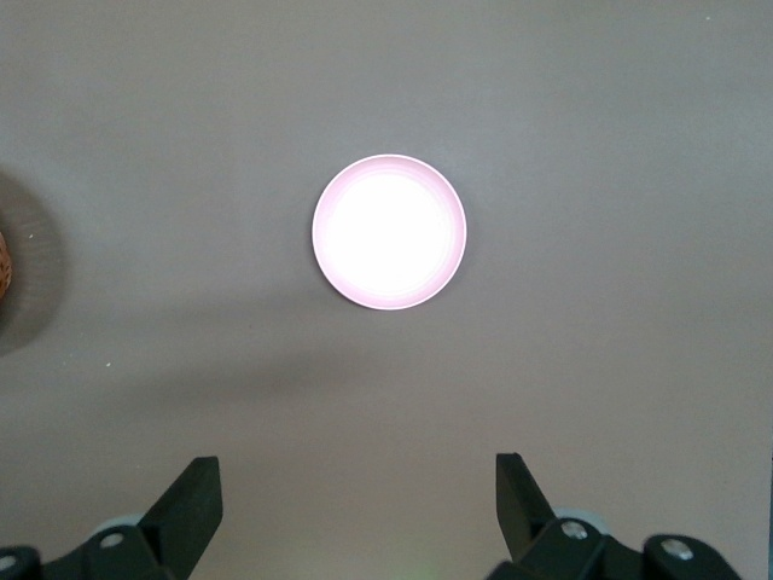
What's the minimum gripper opening that fits around the pink plate?
Answer: It's about 19.7 cm across.
Give me the range from the camera to the pink plate.
Answer: 60.6 cm, roughly.
